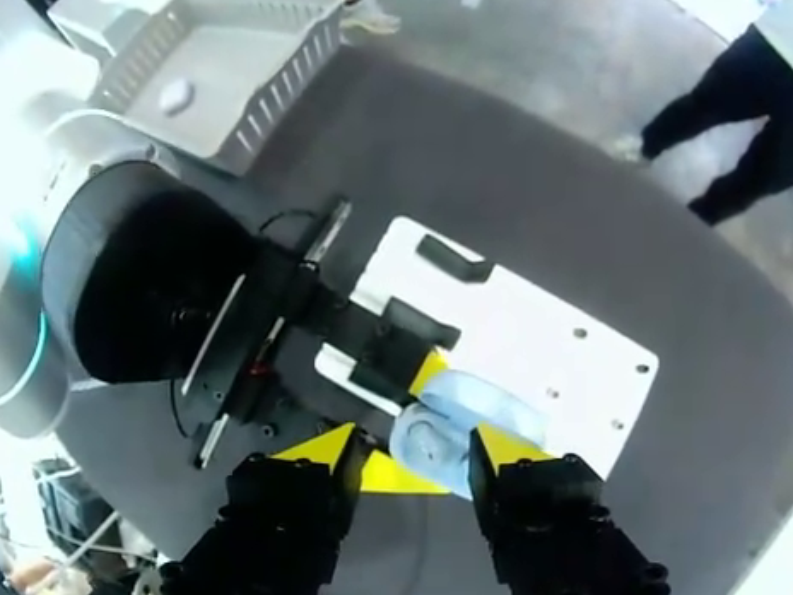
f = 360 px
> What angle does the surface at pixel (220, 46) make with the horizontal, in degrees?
2°
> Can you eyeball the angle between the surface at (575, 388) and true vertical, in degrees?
89°
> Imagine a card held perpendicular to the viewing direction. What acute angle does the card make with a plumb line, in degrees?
81°
